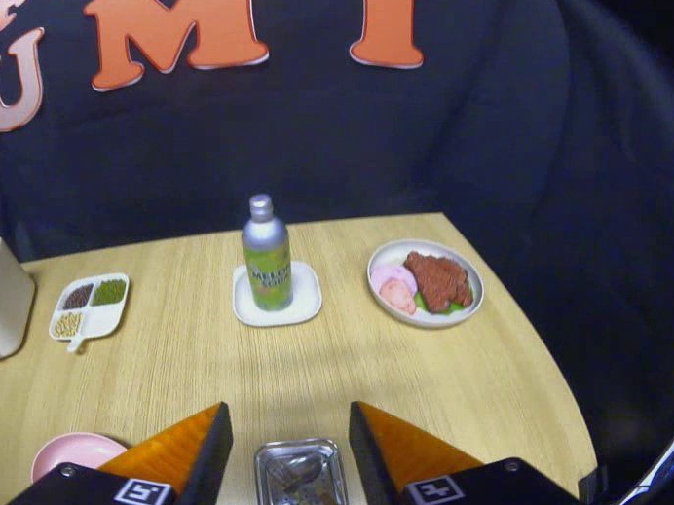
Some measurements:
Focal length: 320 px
The z-distance from the camera to the pink dish @ (74,452) is 21.2cm.
Of the bottle @ (268,254) and the small white tray @ (297,306), the more remote from the camera is the small white tray.
Measured from the camera, the wooden table @ (205,367) is 38.4cm away.
The distance from the camera to the surface at (102,201) is 60.2cm.
In camera coordinates, the surface at (31,251) has a depth of 63.2cm.
The z-distance from the camera to the surface at (129,267) is 55.4cm.
Relative to the camera, the surface at (274,388) sits at a depth of 36.7cm.
Measured from the camera, the surface at (230,100) is 52.3cm away.
